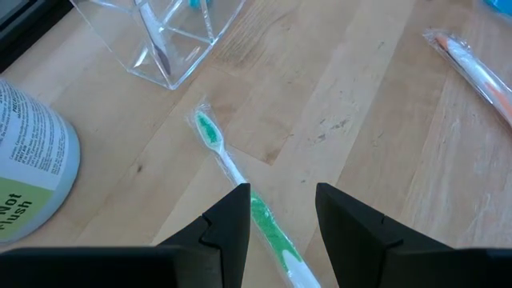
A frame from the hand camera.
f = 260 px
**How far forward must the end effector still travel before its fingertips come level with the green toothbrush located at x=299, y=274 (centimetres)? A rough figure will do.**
2

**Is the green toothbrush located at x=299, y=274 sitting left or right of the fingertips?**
right

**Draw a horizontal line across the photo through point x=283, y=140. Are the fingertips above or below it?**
below

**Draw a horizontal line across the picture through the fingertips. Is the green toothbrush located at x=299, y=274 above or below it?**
below

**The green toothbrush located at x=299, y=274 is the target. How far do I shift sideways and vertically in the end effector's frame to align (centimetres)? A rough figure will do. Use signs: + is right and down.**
[1, 7]

